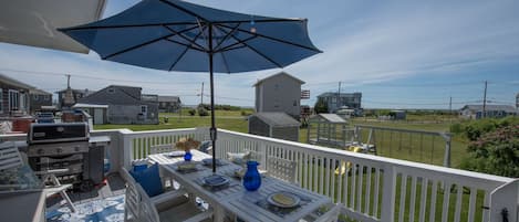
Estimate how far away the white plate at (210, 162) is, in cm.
285.2
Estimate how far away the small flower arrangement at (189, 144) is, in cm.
291.7
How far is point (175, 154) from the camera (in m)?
3.316
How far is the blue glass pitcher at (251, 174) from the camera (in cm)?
193.6
